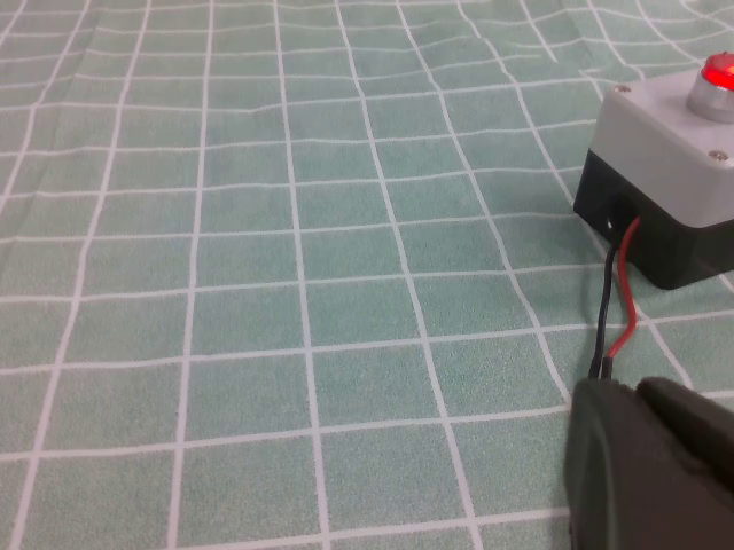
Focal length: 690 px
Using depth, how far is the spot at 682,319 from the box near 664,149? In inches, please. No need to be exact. 3 inches
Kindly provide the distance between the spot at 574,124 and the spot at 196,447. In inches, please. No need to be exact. 12 inches
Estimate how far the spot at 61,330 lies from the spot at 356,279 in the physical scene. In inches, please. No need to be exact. 5 inches
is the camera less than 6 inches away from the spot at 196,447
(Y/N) N
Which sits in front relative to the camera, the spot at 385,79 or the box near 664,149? the box near 664,149
